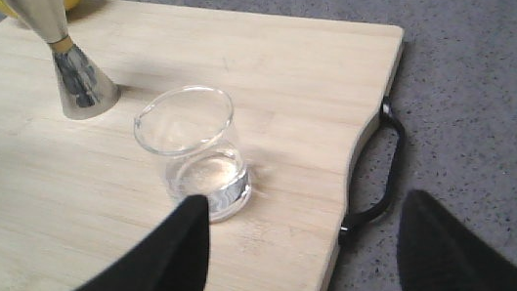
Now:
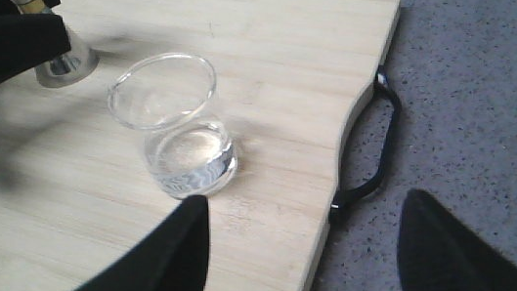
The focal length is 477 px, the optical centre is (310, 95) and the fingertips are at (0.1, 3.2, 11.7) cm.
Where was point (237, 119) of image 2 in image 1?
[252, 147]
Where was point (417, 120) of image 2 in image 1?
[421, 148]
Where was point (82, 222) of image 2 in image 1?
[106, 244]
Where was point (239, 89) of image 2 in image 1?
[253, 119]
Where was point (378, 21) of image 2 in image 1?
[383, 56]
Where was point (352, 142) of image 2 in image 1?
[359, 168]
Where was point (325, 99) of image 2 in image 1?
[334, 128]
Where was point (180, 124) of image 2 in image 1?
[199, 151]
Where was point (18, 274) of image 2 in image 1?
out of view
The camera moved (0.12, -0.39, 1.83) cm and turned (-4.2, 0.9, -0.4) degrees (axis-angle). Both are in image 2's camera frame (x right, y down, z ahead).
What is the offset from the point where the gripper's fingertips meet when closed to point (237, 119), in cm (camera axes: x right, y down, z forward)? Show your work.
Same point in image 1: (252, 147)
Lens distortion: small
Corrected for the turn = (252, 147) rotated by (4.2, -0.9, 0.4) degrees = (244, 111)
Disparity in y = 111 − 119 = -8 px, too small to triangulate
Depth ≈ 28.1 cm
Right of the camera = (x − centre x) × depth / focal length = (237 − 310) × 28.1 / 477 = -4.3 cm
Down from the camera = (y − centre y) × depth / focal length = (119 − 95) × 28.1 / 477 = 1.4 cm
From the fingertips = (right, down, depth) − fingertips = (-4.3, 1.4, 28.1) − (0.1, 3.2, 11.7) = (-4.4, -1.8, 16.4) cm
Would closing now pinch that exact spot? no
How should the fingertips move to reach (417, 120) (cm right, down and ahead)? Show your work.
Same point in image 1: (421, 148)
Lens distortion: small
Corrected for the turn = (421, 148) rotated by (4.2, -0.9, 0.4) degrees = (412, 113)
Disparity in y = 113 − 120 = -7 px, too small to triangulate
Depth ≈ 29.0 cm
Right of the camera = (x − centre x) × depth / focal length = (417 − 310) × 29.0 / 477 = 6.5 cm
Down from the camera = (y − centre y) × depth / focal length = (120 − 95) × 29.0 / 477 = 1.5 cm
From the fingertips = (right, down, depth) − fingertips = (6.5, 1.5, 29.0) − (0.1, 3.2, 11.7) = (6.4, -1.7, 17.3) cm
Would closing now pinch that exact spot? no
